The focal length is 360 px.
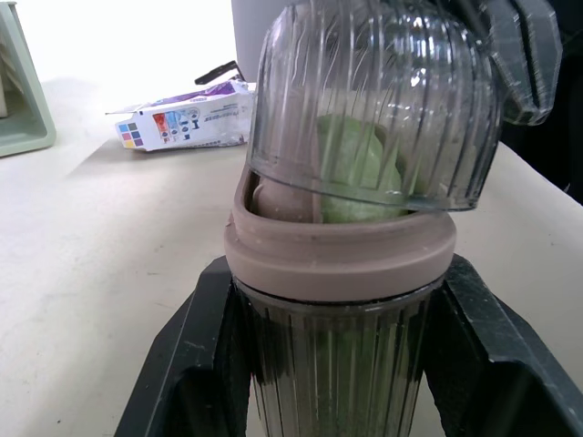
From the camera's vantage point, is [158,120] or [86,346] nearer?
[86,346]

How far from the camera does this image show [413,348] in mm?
68

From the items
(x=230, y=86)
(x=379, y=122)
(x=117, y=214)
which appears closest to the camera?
(x=379, y=122)

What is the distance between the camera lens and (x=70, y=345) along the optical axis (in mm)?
151

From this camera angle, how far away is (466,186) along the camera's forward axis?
60 millimetres

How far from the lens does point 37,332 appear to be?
0.521ft

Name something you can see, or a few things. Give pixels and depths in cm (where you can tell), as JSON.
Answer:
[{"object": "soap case", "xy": [342, 273], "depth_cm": 5.4}, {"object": "lid", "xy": [383, 100]}]

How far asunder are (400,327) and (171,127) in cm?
29.8

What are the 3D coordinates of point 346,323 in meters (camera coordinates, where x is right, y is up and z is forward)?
(0.009, -0.017, 0.059)

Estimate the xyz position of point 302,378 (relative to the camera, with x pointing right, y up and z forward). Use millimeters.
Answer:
(2, -30, 67)

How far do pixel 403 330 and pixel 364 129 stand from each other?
1.40 inches

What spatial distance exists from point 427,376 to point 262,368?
3.5 centimetres

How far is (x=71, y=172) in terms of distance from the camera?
30.4cm

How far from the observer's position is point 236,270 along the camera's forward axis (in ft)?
0.207

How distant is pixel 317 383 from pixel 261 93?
0.178 feet

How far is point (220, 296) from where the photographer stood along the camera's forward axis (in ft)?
0.220

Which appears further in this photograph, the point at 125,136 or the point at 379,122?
the point at 125,136

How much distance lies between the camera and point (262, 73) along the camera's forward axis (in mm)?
64
